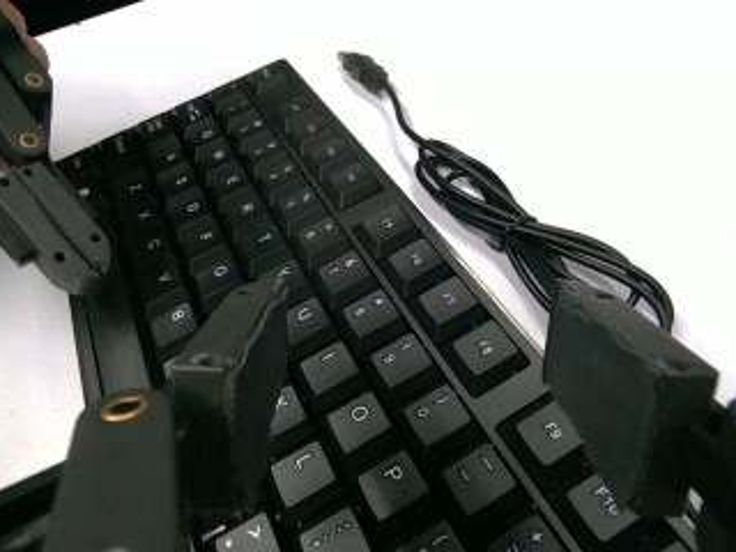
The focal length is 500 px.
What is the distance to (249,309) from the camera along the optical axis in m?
0.09

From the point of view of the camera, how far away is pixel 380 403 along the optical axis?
14.3 cm

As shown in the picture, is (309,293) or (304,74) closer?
(309,293)

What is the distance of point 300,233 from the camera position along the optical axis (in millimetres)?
179

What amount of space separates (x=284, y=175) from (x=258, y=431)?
13.8 centimetres

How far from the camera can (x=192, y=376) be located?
68 millimetres

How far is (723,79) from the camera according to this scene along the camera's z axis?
0.23 metres

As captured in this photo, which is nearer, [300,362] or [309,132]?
[300,362]

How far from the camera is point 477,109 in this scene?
241 mm

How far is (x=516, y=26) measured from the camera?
0.28 metres

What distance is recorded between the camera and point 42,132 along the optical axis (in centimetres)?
16.2

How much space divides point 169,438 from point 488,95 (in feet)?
0.76

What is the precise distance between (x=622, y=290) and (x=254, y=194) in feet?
0.46

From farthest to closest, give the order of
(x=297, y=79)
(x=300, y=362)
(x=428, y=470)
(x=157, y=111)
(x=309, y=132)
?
(x=157, y=111), (x=297, y=79), (x=309, y=132), (x=300, y=362), (x=428, y=470)

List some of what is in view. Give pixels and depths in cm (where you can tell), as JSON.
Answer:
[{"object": "cable", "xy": [502, 231]}, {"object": "keyboard", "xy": [341, 286], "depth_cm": 16.3}]

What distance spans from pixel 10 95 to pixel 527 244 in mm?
179

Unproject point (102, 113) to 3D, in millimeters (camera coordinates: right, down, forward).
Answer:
(-154, -94, 288)

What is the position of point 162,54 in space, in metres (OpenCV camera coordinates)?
(-0.133, -0.143, 0.320)
